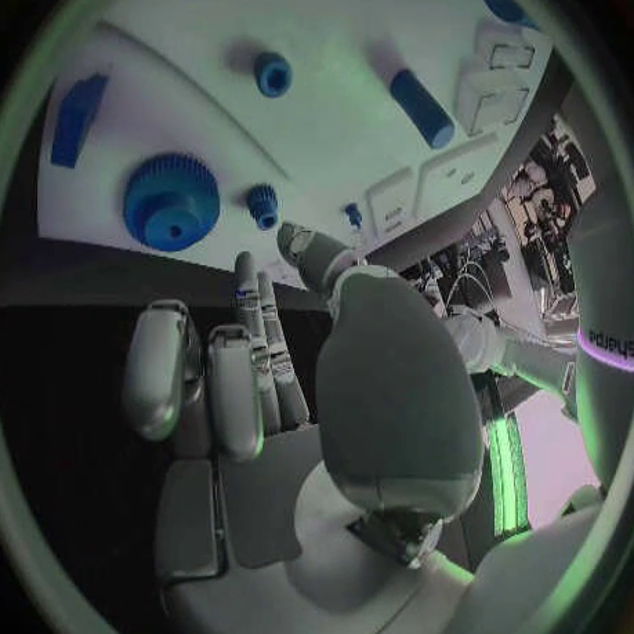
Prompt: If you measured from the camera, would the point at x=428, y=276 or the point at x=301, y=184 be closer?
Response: The point at x=301, y=184.

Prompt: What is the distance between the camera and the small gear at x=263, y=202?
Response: Approximately 0.116m.

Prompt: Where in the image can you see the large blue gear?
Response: x=169, y=199

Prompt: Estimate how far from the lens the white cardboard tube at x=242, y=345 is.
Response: I can't tell, because I don't see any white cardboard tube.

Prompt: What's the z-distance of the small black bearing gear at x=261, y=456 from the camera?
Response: There isn't a small black bearing gear in this view.

